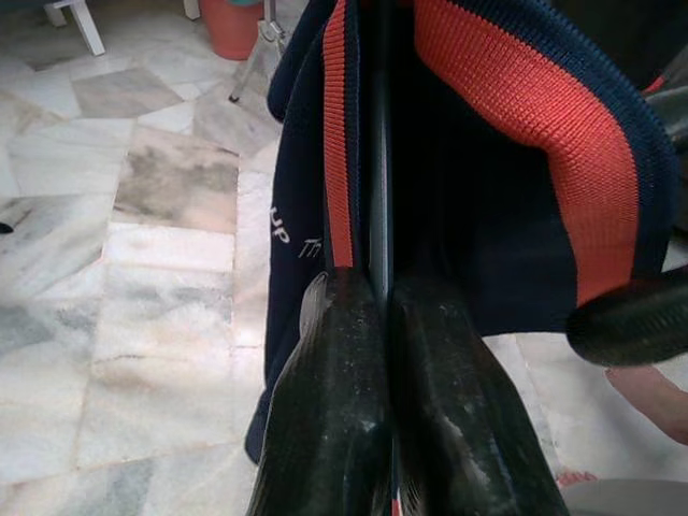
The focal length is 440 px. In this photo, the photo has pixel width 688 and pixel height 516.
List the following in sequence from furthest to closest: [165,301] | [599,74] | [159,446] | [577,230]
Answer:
[165,301] > [159,446] > [577,230] > [599,74]

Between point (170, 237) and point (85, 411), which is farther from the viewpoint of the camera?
point (170, 237)

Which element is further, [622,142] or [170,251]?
[170,251]

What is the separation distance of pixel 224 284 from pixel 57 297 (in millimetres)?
351

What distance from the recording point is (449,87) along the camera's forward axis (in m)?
0.086

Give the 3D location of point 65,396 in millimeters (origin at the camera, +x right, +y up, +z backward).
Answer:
(-541, -265, -812)

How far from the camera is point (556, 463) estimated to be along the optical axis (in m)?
0.851

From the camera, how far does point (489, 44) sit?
7.4 centimetres

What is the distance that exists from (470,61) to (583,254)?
0.166 feet

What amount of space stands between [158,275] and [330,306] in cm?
100.0

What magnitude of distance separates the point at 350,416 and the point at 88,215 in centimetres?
119.0

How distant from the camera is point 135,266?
3.223 feet

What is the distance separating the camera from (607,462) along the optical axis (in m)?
0.864

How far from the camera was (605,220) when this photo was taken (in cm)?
8.9

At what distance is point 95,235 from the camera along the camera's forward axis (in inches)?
40.13

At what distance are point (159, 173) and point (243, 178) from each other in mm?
223

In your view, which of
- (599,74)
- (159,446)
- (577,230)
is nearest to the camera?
(599,74)

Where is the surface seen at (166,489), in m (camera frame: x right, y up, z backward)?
(-0.319, -0.405, -0.743)

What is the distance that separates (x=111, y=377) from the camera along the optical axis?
2.751 ft

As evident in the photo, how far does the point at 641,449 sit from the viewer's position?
2.909ft

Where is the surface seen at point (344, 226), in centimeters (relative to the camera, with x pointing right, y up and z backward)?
(-0.1, 0.6, -9.1)

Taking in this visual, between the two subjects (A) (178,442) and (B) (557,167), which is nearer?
(B) (557,167)

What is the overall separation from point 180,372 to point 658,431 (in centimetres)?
100.7
